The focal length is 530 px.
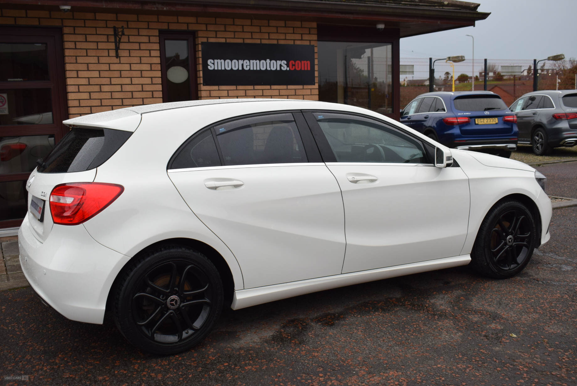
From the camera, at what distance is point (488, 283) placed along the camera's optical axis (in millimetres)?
4581

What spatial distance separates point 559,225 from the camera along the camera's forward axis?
6.59 metres

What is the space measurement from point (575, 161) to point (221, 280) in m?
12.4

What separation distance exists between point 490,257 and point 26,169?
539cm

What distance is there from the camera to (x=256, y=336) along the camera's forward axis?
365 centimetres

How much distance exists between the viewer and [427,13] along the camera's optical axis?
310 inches

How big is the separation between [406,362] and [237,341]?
3.66ft

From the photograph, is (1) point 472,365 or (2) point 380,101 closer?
(1) point 472,365

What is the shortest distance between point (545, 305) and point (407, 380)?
5.53 ft

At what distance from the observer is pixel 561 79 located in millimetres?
25407

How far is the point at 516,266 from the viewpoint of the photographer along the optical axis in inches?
185

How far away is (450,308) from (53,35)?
5.45m

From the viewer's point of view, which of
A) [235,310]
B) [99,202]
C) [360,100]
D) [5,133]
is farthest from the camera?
[360,100]

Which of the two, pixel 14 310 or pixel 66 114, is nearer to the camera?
pixel 14 310

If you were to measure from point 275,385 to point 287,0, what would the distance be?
5.27m

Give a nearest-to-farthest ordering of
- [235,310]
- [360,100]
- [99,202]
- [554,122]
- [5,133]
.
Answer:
[99,202]
[235,310]
[5,133]
[360,100]
[554,122]

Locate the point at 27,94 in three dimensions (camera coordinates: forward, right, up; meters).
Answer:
(6.40, -3.15, 1.18)

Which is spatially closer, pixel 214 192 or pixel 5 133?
pixel 214 192

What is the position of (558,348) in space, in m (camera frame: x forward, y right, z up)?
(3.36, 1.70, -0.98)

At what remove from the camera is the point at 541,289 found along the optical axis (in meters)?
4.41

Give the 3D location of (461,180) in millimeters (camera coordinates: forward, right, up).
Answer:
(4351, 1409, 102)

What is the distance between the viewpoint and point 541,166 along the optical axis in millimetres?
12414

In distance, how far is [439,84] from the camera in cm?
1974
